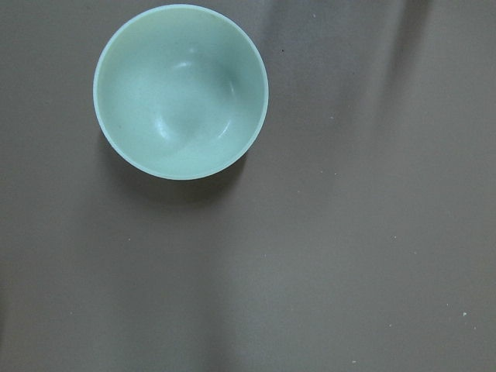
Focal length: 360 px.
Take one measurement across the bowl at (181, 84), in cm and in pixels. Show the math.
Actual size ≈ 13.4 cm
Edge pixels: (93, 92), (267, 92)
Size in pixels = 267 - 93 = 174 px
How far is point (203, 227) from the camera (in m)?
0.334
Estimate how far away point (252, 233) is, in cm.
33.6
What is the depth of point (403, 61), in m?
0.338
